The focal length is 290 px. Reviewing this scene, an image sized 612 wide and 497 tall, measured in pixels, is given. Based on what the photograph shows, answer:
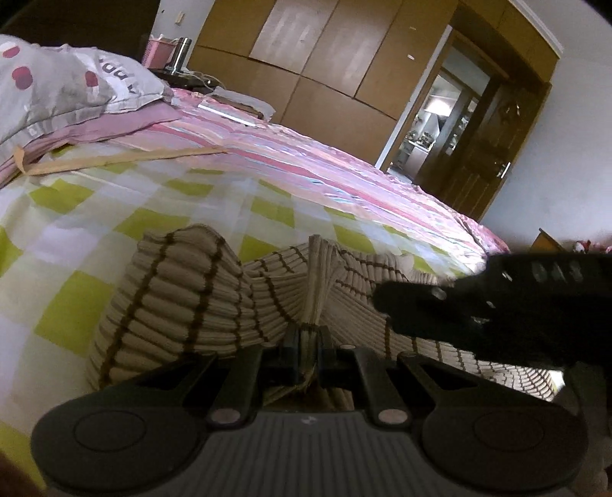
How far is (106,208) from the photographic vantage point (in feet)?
0.68

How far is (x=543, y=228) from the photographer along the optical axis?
169.5 centimetres

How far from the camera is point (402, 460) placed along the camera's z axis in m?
0.04

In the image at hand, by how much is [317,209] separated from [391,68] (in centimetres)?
199.8

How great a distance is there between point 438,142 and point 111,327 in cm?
470.7

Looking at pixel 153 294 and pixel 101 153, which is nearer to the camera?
pixel 153 294

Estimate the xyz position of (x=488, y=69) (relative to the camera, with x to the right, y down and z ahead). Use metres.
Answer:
(2.014, -2.190, 2.125)

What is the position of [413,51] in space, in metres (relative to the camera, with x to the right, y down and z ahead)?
(0.812, -1.645, 1.624)

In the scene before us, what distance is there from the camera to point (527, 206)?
186.2 cm

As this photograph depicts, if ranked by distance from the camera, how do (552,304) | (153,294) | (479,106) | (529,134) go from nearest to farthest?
(552,304) < (153,294) < (529,134) < (479,106)

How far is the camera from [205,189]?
1.040 ft

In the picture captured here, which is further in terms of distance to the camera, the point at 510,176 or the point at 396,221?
the point at 510,176

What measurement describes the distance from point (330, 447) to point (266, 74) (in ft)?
7.18

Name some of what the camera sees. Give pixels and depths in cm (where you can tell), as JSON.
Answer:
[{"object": "pillow", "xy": [57, 80]}, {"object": "checked bedspread", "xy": [76, 214], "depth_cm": 18.2}]

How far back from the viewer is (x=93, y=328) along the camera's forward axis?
0.403 ft

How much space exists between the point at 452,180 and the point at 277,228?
3111mm

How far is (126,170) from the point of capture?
0.28 metres

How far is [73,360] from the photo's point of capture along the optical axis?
0.10 m
